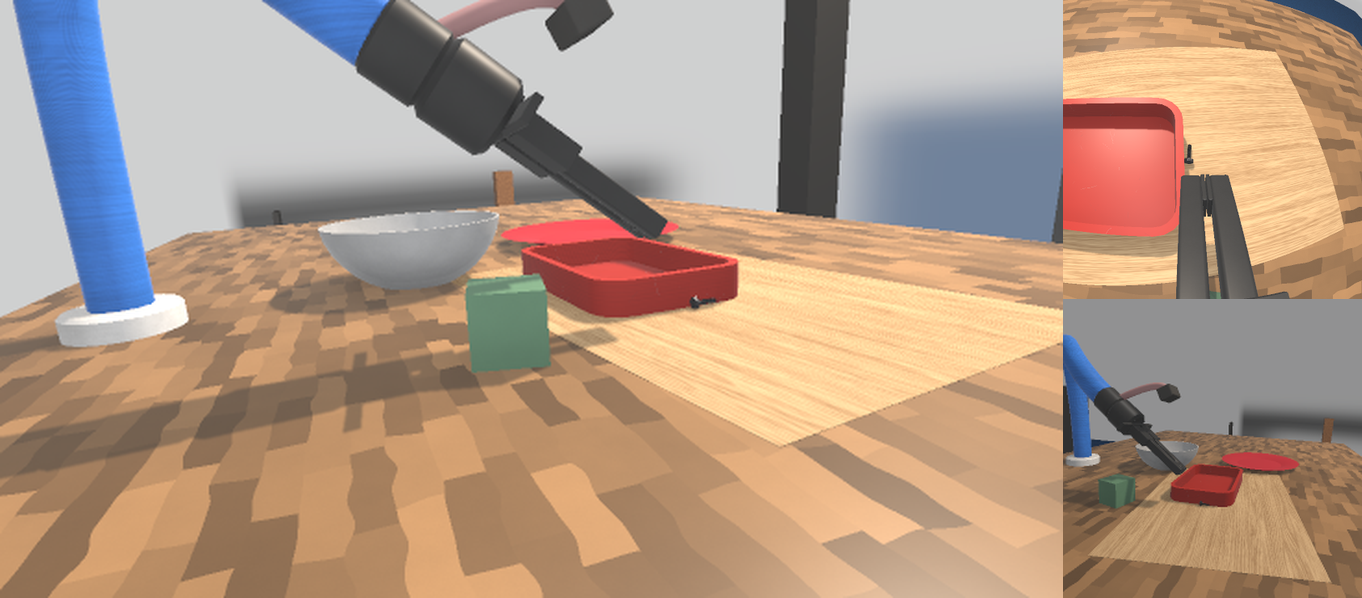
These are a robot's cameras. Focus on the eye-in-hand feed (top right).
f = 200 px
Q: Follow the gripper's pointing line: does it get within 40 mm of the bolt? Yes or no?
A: yes
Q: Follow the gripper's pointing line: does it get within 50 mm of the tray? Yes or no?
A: no
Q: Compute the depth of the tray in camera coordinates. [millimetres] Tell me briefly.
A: I'd say 190 mm.
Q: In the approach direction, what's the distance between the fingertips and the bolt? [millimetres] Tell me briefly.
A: The bolt is 70 mm ahead.
